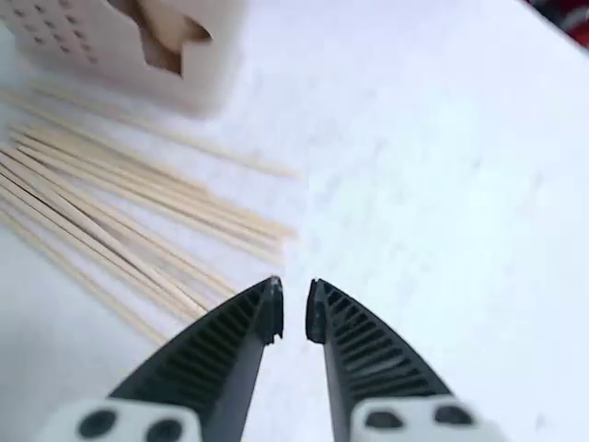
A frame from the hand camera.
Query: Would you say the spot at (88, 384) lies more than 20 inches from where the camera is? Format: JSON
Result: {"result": false}
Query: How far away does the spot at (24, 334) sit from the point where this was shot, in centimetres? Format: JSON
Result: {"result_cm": 26.8}
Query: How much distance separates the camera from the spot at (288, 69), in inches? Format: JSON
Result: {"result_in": 13.8}
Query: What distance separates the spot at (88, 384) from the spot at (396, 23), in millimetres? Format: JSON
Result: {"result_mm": 386}
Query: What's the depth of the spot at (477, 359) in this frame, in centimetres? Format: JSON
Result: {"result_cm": 36.6}
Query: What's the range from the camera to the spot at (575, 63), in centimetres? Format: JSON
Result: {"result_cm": 44.6}
